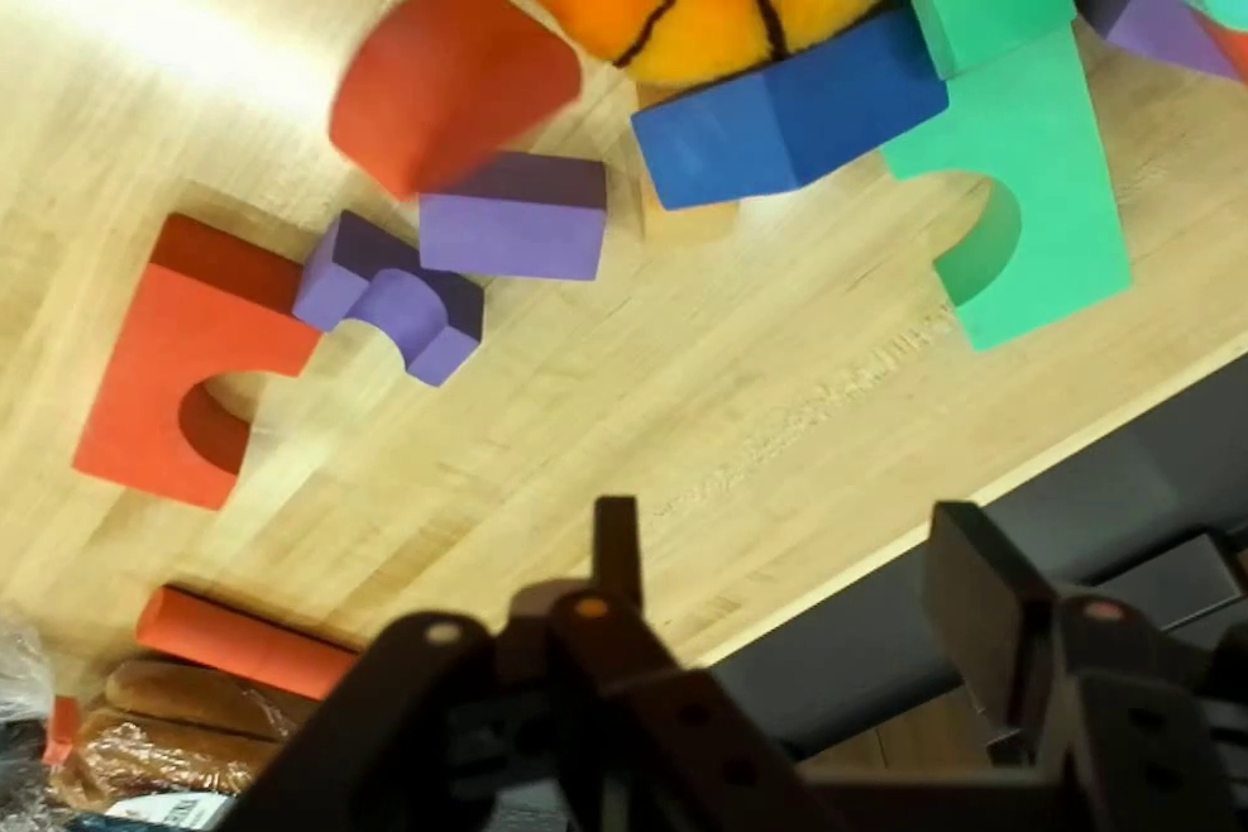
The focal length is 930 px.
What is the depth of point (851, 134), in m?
0.284
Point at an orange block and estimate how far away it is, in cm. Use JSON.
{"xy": [209, 324], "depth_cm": 41.1}
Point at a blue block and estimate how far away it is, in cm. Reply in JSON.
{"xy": [749, 137], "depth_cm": 28.2}
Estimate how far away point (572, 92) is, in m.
0.373
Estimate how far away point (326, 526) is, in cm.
57.2
